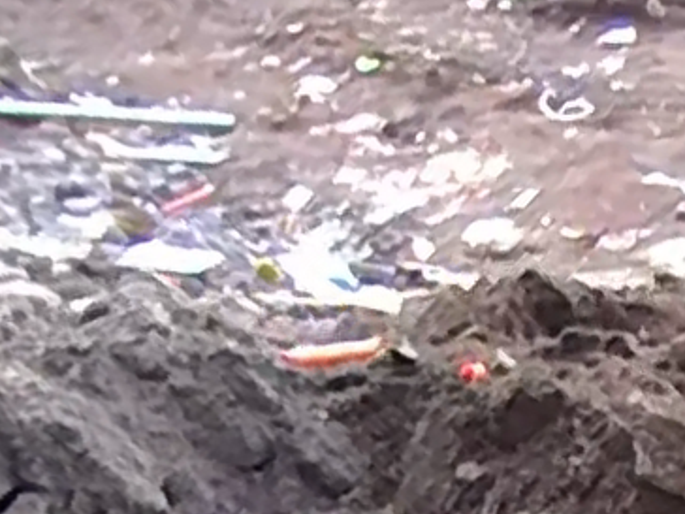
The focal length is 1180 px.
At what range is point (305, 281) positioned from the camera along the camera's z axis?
8.414ft

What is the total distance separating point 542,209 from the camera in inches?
113.54

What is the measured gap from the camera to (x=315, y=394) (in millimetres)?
1119

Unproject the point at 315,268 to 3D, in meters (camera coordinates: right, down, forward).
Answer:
(-0.051, 0.029, 2.668)

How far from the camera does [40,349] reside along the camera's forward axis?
1.14 metres

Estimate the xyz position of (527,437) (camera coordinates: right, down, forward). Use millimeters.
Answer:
(154, 151, 977)

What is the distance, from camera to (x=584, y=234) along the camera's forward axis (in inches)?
103.04

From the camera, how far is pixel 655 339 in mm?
1410

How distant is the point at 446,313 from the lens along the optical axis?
1277 millimetres

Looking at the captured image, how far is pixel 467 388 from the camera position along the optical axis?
41.77 inches

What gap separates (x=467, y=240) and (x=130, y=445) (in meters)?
1.83

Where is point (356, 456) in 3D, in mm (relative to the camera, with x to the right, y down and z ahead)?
(13, 182, 1088)

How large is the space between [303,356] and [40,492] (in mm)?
270

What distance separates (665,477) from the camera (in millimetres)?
849
